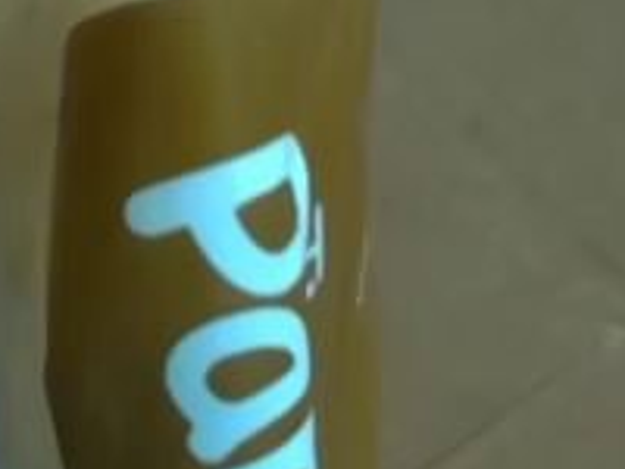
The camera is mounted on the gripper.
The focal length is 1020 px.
1. Estimate the camera's range to the surface at x=398, y=232. (in metres) Just the number.
0.255
2. Is the surface at x=448, y=298 at less than 0.1 meters from the camera? Yes or no?
no
3. which is deeper the surface at x=157, y=408 or the surface at x=423, y=95
surface at x=423, y=95
